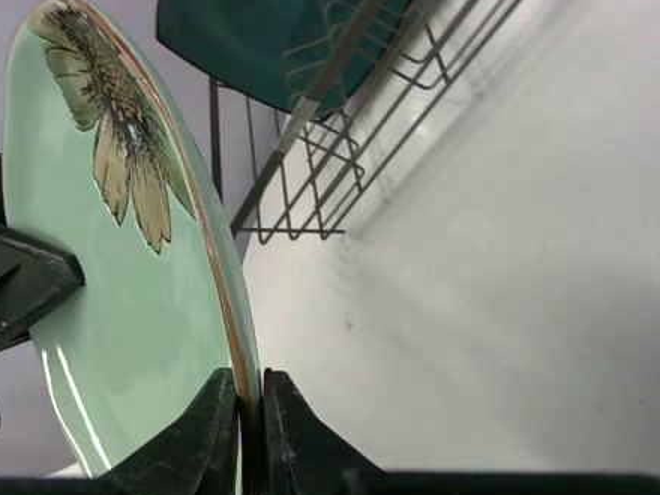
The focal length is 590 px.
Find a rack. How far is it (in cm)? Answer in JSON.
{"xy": [336, 143], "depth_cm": 52.6}
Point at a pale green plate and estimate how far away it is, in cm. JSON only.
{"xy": [102, 165], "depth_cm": 20.1}
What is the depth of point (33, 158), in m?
0.239
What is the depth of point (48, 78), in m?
0.207
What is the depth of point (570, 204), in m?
0.304
